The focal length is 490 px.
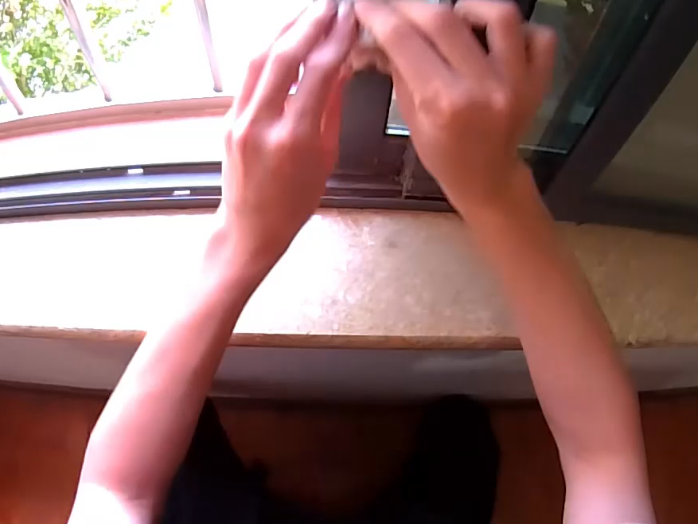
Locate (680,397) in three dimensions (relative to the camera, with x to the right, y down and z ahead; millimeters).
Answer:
(763, 283, 891)

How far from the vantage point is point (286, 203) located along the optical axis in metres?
0.32

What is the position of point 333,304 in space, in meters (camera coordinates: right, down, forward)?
(-0.014, 0.037, 0.424)

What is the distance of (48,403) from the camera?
3.063ft

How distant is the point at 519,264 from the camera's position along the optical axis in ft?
1.08

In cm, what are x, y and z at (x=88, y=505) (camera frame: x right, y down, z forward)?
(-19.5, 18.2, 29.6)

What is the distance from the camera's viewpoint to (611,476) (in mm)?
298

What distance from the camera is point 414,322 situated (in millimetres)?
422

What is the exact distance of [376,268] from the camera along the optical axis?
1.454 ft

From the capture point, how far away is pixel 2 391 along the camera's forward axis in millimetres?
887

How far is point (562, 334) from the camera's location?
1.090 feet

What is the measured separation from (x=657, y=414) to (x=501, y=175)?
0.91 meters

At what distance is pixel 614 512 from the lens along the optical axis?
0.909ft
